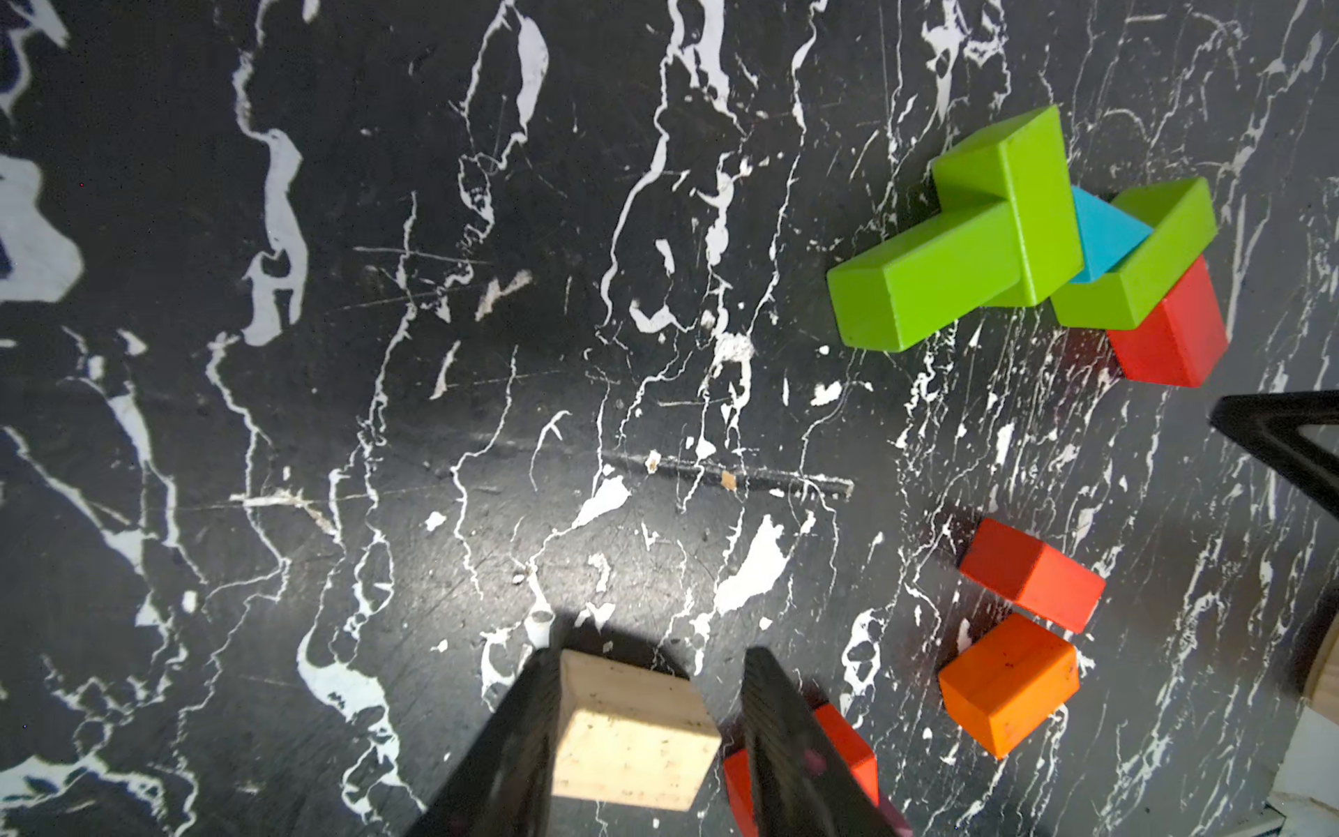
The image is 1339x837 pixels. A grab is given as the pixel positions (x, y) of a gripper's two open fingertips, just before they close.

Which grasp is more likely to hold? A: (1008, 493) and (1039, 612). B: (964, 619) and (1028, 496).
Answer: B

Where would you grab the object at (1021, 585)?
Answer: [[991, 613], [1036, 520]]

